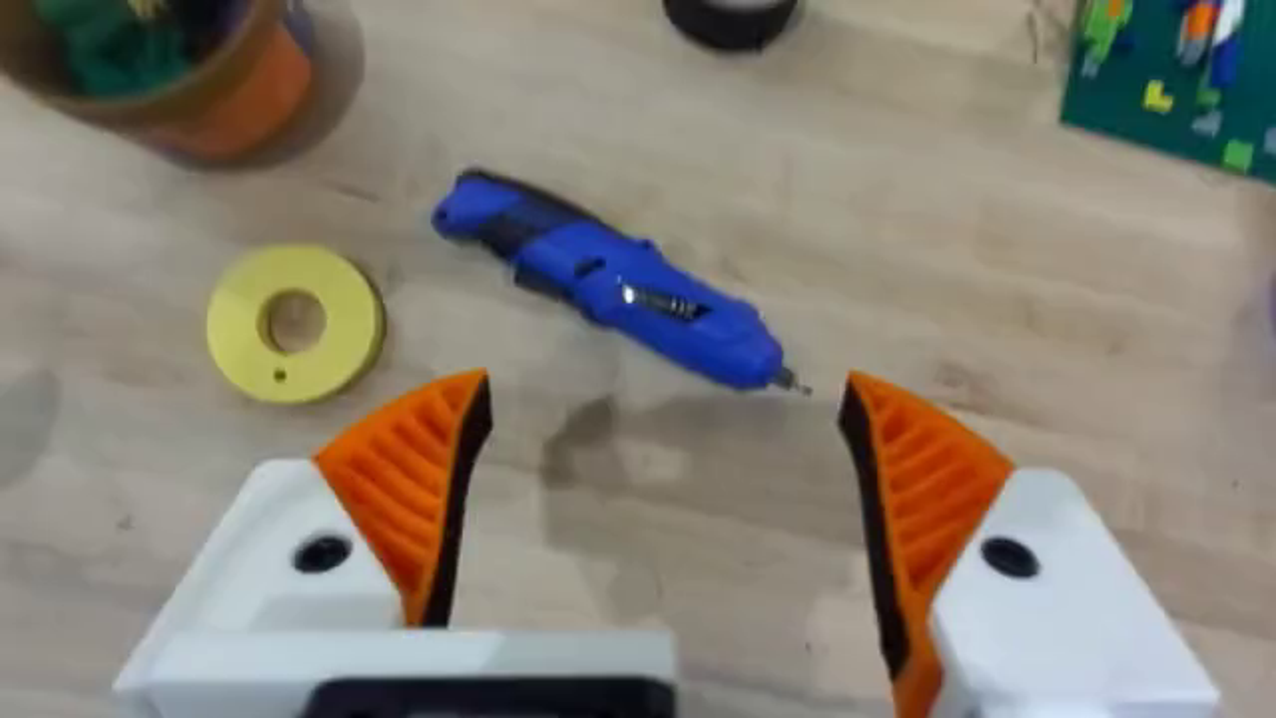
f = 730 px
**Question:** What is the distance between the camera and the screwdriver?
**Answer:** In this image, the depth of the screwdriver is roughly 0.377m.

**Question:** Measure the screwdriver near column 607, row 286 to the bucket near column 194, row 78, straight line.
**Answer:** The estimated distance from the bucket to the screwdriver is 0.208m.

**Question:** How far does the screwdriver extend at its longest?
**Answer:** The estimate for the length of the screwdriver is 0.202m.

**Question:** How broad is the screwdriver?
**Answer:** The physical width of the screwdriver comes out to 0.052m.

**Question:** Give me the depth of the bucket.
**Answer:** Along the camera's viewing axis, the bucket is 0.325m out.

